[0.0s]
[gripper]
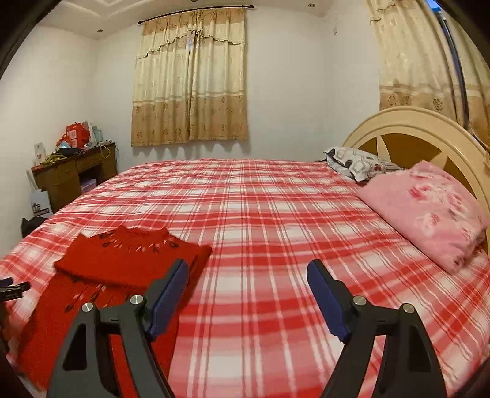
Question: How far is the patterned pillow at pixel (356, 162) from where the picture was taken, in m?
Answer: 0.956 metres

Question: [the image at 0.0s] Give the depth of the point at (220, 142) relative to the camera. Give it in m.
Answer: 2.155 metres

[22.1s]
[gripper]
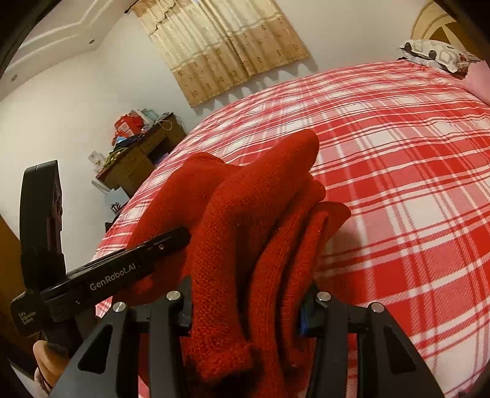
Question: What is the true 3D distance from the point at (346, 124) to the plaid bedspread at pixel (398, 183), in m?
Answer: 0.199 metres

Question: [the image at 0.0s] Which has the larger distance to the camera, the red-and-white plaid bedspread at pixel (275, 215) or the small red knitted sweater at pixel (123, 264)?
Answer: the red-and-white plaid bedspread

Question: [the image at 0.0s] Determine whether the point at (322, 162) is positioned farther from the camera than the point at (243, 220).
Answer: yes

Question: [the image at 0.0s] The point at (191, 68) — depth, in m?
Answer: 1.674 metres

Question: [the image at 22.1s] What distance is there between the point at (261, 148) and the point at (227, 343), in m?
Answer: 0.390 metres

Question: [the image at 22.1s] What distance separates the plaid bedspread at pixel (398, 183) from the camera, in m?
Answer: 0.173 metres

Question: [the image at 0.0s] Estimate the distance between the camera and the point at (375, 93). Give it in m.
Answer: 1.018 metres

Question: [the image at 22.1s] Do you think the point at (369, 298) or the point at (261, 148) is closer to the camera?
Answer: the point at (369, 298)

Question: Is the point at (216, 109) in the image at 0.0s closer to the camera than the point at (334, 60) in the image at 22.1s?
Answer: no

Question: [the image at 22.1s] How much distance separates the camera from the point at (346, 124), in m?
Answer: 0.313 metres

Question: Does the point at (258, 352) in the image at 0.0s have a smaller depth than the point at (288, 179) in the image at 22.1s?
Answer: no

